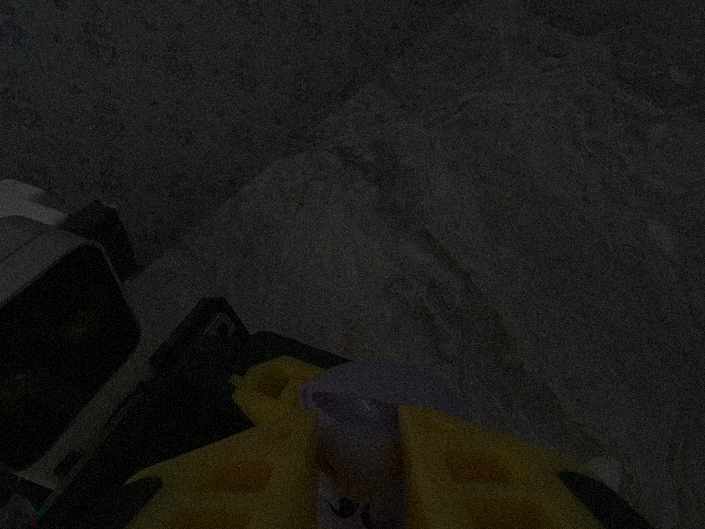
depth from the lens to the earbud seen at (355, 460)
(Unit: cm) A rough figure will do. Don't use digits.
nine centimetres
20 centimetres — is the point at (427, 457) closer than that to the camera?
yes
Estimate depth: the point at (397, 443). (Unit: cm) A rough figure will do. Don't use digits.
nine centimetres
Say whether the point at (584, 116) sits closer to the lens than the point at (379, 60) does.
yes
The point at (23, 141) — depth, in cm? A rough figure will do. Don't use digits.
fifty centimetres
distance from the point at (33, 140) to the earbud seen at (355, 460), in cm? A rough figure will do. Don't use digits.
fifty-nine centimetres
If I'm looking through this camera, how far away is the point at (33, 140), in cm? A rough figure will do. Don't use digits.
fifty centimetres
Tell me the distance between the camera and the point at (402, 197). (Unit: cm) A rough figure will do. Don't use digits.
forty-six centimetres
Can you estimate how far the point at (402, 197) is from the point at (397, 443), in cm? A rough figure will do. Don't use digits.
thirty-nine centimetres
